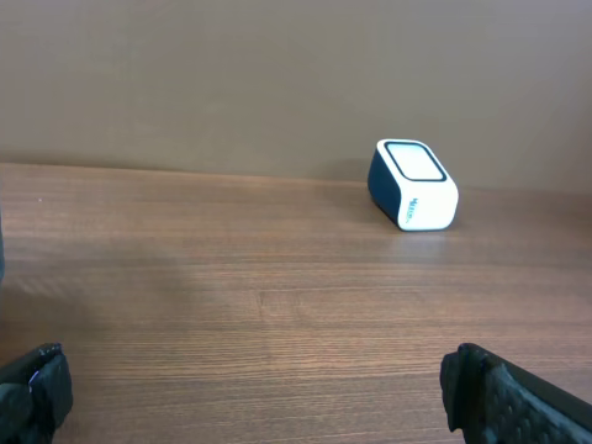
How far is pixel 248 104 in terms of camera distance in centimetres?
58.0

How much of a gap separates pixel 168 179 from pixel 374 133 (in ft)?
1.072

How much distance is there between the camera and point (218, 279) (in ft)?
1.310

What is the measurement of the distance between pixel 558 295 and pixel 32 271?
557 millimetres

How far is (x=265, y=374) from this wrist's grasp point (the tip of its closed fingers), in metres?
0.229

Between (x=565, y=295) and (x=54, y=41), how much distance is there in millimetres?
690

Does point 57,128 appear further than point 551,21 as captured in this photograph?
No

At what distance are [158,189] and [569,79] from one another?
651 mm

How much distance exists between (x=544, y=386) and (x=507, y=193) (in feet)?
2.419

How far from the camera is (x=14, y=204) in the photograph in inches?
18.09

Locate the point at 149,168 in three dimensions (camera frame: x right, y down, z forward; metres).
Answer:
(-0.226, -0.083, 0.602)

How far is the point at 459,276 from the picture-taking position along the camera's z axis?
473mm

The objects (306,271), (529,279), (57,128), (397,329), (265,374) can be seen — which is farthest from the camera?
(57,128)

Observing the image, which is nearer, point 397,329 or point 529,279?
point 397,329

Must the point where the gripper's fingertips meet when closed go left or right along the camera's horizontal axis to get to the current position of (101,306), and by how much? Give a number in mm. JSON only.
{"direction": "left", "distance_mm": 164}

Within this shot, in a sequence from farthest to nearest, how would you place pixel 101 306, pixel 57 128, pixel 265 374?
pixel 57 128 → pixel 101 306 → pixel 265 374

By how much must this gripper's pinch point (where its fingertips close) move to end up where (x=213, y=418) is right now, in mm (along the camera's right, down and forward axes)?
(-47, 100, 173)

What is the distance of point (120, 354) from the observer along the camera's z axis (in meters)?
0.301

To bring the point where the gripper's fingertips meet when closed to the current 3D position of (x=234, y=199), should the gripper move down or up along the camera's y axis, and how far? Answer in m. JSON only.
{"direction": "up", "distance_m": 0.066}

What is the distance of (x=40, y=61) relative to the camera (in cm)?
49.7

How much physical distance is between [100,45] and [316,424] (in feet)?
1.680

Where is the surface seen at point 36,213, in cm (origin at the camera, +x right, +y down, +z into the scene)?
(-30.9, -1.0, 44.9)

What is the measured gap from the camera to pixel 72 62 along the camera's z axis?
0.506 meters

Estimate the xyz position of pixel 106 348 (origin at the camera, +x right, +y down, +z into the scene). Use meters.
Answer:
(-0.150, 0.100, 0.303)

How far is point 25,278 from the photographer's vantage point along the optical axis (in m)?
0.356

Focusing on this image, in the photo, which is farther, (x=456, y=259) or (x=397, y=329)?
(x=456, y=259)

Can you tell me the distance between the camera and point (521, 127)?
687mm
